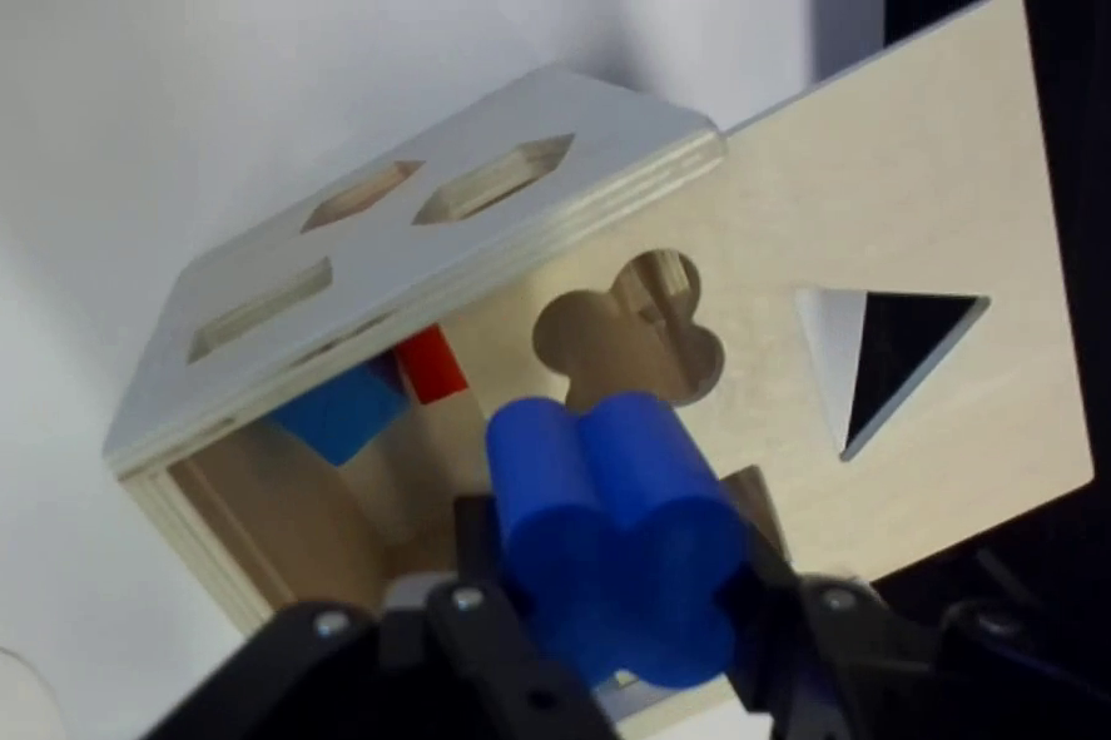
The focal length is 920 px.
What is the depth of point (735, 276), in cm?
20.1
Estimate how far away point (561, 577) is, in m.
0.140
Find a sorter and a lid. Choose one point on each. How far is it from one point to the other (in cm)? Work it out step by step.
Sorter: pixel (381, 256), depth ≈ 21.1 cm
Lid: pixel (807, 232), depth ≈ 19.8 cm
Gap in the image plane ≈ 9.2 cm
Depth gap = 21.1 - 19.8 = 1.3 cm
Straight-line distance = √(gap in the image plane² + depth gap²) = √(9.2² + 1.3²) = 9.3 cm
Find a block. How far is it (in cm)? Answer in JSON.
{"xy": [619, 552], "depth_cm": 14.0}
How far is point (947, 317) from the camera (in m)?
0.222
